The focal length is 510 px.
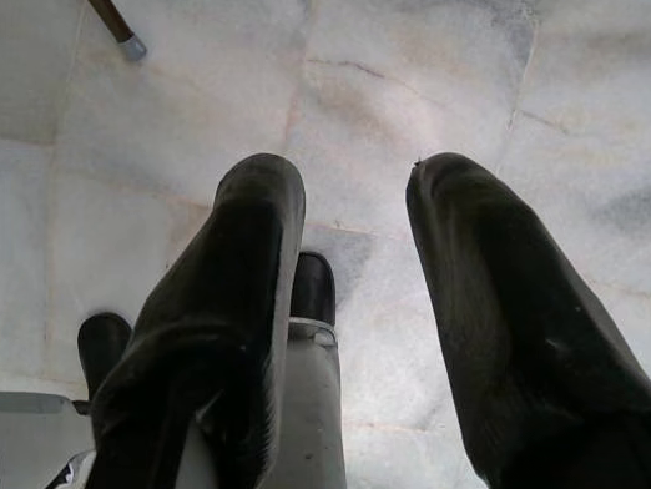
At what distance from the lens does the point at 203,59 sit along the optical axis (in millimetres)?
633

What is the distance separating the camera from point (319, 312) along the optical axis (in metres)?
0.59

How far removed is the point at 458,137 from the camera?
64.4cm

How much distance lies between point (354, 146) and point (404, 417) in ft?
1.19

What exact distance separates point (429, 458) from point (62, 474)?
0.45 metres

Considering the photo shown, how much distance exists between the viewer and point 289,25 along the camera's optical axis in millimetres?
631

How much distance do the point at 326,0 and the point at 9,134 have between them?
431mm

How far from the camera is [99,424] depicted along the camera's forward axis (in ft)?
0.26

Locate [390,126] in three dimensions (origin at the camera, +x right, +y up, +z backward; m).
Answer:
(0.084, 0.152, -0.641)

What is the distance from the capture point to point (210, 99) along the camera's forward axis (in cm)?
63.6

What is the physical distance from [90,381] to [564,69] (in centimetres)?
71.8

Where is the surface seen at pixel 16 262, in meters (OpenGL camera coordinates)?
(-0.389, -0.022, -0.650)

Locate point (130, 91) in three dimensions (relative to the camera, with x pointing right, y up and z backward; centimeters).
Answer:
(-24.4, 19.2, -63.5)

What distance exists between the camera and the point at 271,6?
2.066ft

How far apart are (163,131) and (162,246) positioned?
14.5 cm

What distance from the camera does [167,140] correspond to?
63.9cm

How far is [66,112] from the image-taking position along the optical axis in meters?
0.64

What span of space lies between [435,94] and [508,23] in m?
0.13
